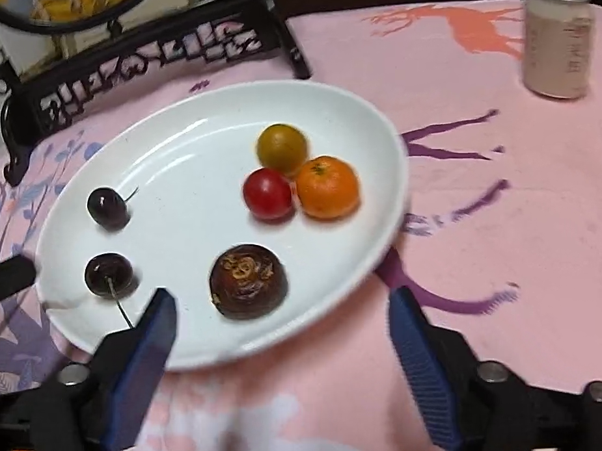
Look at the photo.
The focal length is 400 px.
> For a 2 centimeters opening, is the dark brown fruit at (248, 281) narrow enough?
No.
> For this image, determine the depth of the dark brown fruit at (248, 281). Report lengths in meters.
0.192 meters.
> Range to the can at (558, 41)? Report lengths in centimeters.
24.1 centimeters.
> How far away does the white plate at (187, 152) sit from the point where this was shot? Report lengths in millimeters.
330 millimeters.
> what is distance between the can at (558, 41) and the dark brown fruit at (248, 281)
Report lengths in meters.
0.284 meters.
